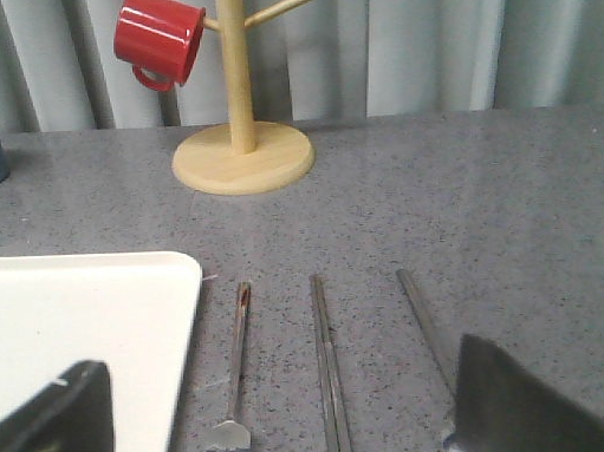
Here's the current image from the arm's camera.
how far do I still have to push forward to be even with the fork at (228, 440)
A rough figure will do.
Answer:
~17 cm.
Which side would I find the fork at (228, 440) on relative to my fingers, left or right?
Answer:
Left.
